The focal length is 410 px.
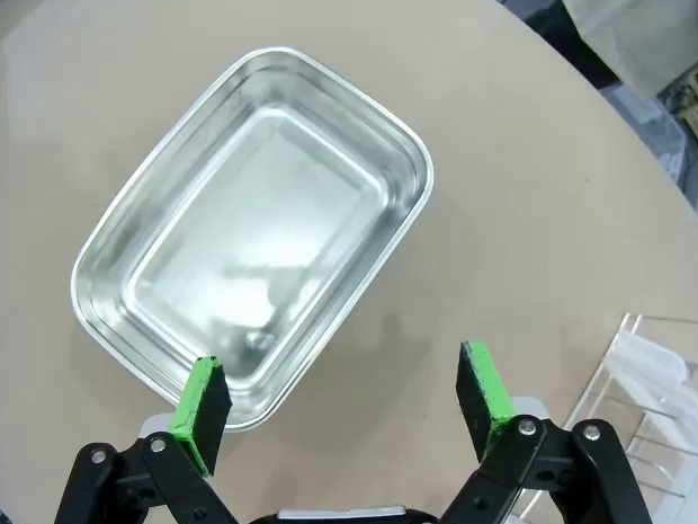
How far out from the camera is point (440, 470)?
247 millimetres

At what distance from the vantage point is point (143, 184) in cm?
22.0

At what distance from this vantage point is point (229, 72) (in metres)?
0.216

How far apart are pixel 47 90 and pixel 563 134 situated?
421mm

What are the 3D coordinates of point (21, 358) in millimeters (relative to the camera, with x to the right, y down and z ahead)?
(-220, 64, 206)

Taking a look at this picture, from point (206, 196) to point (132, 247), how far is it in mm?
58

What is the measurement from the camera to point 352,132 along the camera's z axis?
256mm

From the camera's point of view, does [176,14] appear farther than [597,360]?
No

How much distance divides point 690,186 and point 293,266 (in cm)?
209.0

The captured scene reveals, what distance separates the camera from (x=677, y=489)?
0.283 m

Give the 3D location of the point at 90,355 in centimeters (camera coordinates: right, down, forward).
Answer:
(-16.2, 5.8, 21.5)

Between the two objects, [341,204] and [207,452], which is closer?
[207,452]

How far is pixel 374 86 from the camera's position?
276 mm

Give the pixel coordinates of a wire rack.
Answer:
(636, 445)

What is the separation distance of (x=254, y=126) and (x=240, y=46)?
0.229ft

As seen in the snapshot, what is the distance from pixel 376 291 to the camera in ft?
0.837

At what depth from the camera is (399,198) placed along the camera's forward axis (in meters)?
0.263

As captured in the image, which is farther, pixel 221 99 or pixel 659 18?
pixel 659 18
